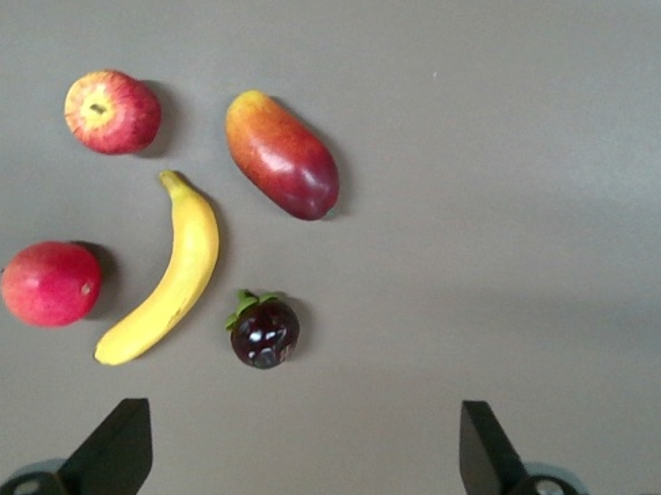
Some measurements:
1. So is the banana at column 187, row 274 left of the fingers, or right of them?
Left.
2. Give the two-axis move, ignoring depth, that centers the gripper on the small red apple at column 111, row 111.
17.2 cm to the left, 13.4 cm up.
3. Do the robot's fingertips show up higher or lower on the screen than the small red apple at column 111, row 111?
Lower.
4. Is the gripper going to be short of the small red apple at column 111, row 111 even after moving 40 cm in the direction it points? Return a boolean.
False
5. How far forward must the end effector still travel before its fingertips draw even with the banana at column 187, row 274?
Around 29.3 cm.
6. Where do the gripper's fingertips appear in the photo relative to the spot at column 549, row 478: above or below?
Above.
